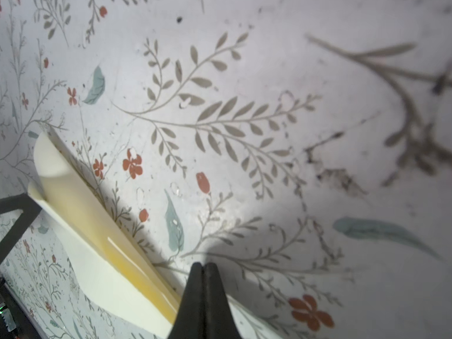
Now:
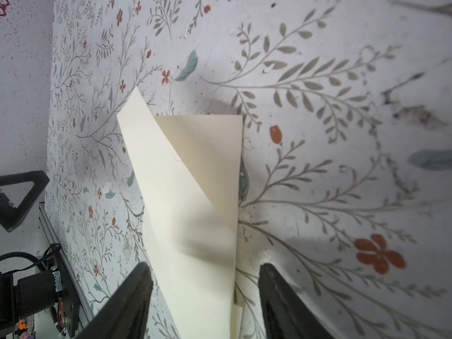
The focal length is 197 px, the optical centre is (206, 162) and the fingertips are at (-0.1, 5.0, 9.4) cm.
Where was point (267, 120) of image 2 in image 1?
[192, 165]
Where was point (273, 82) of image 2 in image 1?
[193, 121]
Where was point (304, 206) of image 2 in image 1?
[239, 261]
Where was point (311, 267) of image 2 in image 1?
[252, 320]
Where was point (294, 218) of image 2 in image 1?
[232, 272]
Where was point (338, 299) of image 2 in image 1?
out of view
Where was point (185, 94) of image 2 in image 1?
[99, 122]
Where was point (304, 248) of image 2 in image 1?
[244, 302]
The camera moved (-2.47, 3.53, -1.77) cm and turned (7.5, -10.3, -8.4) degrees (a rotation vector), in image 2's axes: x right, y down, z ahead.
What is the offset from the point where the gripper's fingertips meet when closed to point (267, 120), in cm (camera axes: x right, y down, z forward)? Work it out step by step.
Same point in image 1: (192, 165)
Lens distortion: small
With the camera's turn undone = (192, 165) rotated by (-7.5, 10.3, 8.4) degrees = (225, 192)
Disparity in y = 192 − 120 = 72 px
Pixels from centre = 192 − 162 = 30 px
Depth = (focal length × move down − pixels from centre × move ahead) ÷ disparity = (197 × 3.53 − 30 × (-1.77)) ÷ 72 = (695.41 − (-53.1)) ÷ 72 = 748.51 ÷ 72 = 10.4 cm
Right of the camera = (x − centre x) × depth ÷ focal length = (267 − 206) × 10.4 ÷ 197 = 3.2 cm
Down from the camera = (y − centre y) × depth ÷ focal length = (120 − 162) × 10.4 ÷ 197 = -2.2 cm
Offset = (right, down, depth) − fingertips = (3.2, -2.2, 10.4) − (-0.1, 5.0, 9.4) = (3.3, -7.2, 1.0) cm
Would closing now pinch that exact spot? no
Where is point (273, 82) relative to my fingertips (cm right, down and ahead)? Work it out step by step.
Same point in image 1: (193, 121)
Lens distortion: small
With the camera's turn undone = (193, 121) rotated by (-7.5, 10.3, 8.4) degrees = (233, 148)
Disparity in y = 148 − 82 = 66 px
Pixels from centre = 148 − 162 = -14 px
Depth = (focal length × move down − pixels from centre × move ahead) ÷ disparity = (197 × 3.53 − (-14) × (-1.77)) ÷ 66 = (695.41 − 24.78) ÷ 66 = 670.63 ÷ 66 = 10.2 cm
Right of the camera ≈ 3.5 cm
Down from the camera ≈ -3.9 cm
Offset = (right, down, depth) − fingertips = (3.5, -3.9, 10.2) − (-0.1, 5.0, 9.4) = (3.6, -8.9, 0.8) cm
Would closing now pinch that exact spot? no
